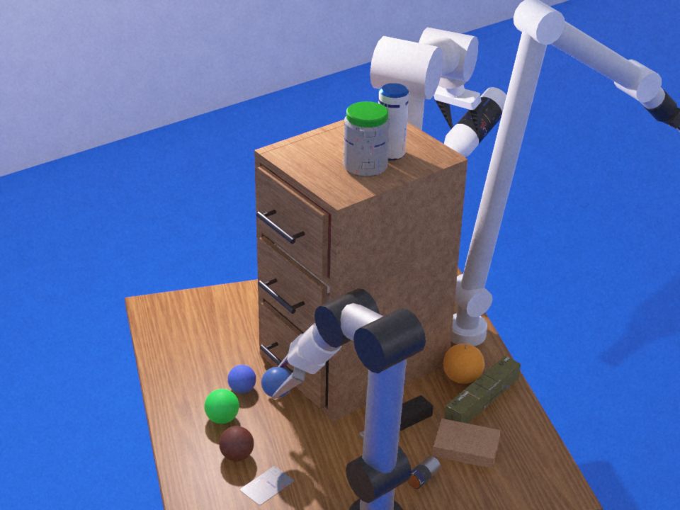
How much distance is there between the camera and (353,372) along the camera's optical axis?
223.7 cm

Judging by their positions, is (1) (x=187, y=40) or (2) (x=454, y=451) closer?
(2) (x=454, y=451)

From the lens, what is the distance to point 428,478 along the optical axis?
2.13 metres

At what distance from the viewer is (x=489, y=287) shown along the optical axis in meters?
3.78

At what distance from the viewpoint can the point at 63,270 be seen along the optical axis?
380.8 cm

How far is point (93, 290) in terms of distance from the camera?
12.211ft

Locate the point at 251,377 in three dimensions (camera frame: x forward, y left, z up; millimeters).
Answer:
(2308, 174, -242)

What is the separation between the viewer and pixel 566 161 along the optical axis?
4461mm

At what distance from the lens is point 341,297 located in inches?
77.46

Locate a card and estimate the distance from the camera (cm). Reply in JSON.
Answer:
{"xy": [267, 485], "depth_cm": 212.7}

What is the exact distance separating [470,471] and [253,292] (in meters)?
0.70

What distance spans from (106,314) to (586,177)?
1861mm

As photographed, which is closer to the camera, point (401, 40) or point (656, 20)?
point (401, 40)

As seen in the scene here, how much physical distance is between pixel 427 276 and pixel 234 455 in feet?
1.63

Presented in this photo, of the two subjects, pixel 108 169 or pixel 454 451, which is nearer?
pixel 454 451

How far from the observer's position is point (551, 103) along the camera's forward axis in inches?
191.08

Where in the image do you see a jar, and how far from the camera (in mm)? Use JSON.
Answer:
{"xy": [366, 139], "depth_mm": 2041}

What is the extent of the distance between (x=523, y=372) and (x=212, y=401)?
56.56 inches

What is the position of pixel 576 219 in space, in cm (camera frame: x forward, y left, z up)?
(412.4, -83.4, 12.6)
